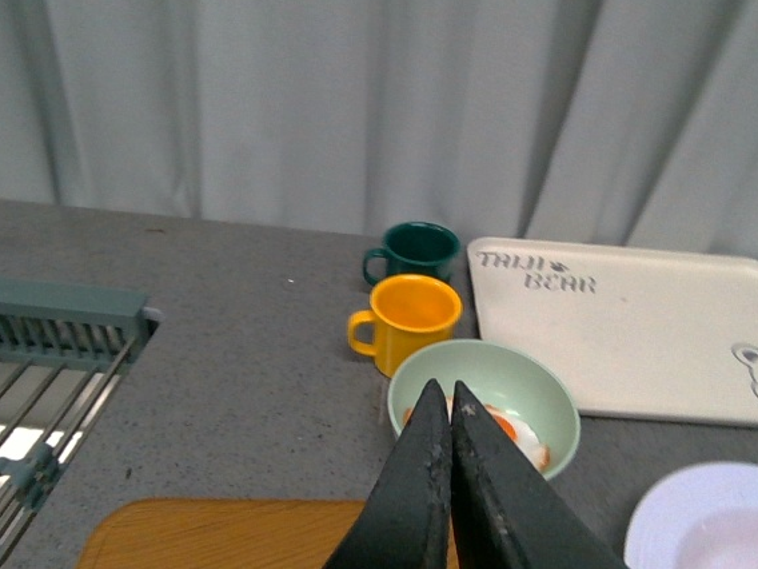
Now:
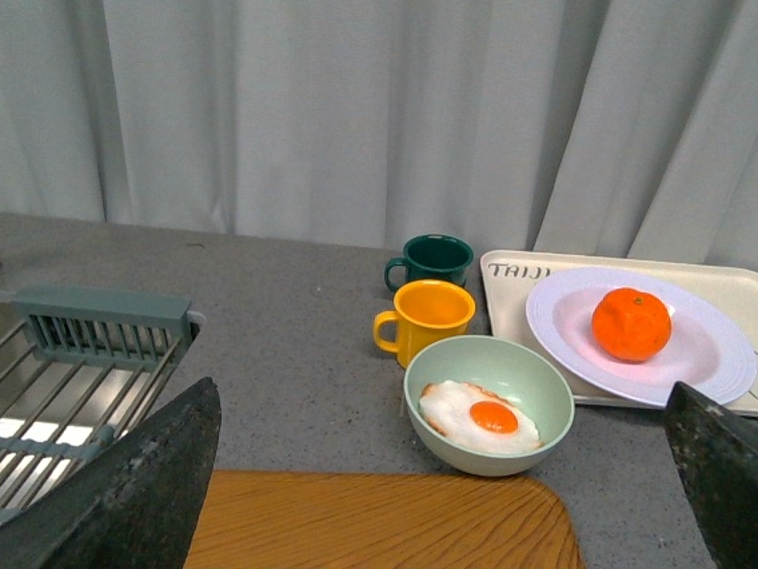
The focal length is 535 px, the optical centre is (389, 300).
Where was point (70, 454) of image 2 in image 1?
[8, 470]
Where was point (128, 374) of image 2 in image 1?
[81, 374]
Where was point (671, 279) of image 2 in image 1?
[674, 271]
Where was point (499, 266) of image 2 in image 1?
[488, 255]
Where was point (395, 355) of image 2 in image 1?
[373, 359]
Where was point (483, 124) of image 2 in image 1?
[472, 99]
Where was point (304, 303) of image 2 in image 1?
[274, 298]
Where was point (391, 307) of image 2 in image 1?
[368, 307]
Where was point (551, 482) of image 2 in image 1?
hidden
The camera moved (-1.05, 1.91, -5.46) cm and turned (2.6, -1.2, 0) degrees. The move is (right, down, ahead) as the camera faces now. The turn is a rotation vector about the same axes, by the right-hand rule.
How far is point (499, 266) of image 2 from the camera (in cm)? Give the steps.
Same point in image 1: (488, 255)
Lens distortion: small
Without the rotation = (488, 255) rotated by (-2.6, 1.2, 0) degrees = (499, 279)
Shift in y = 279 − 266 = 13 px
Pixels from centre = 279 − 300 = -21 px
Depth = (focal length × move down − pixels from centre × move ahead) ÷ shift = (535 × 1.91 − (-21) × (-5.46)) ÷ 13 = (1021.85 − 114.66) ÷ 13 = 907.19 ÷ 13 = 69.8 cm
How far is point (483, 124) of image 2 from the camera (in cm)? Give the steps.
Same point in image 1: (472, 99)
Lens distortion: small
Without the rotation = (472, 99) rotated by (-2.6, 1.2, 0) degrees = (482, 126)
Shift in y = 126 − 124 = 2 px, too small to triangulate
Estimated depth ≈ 61.9 cm
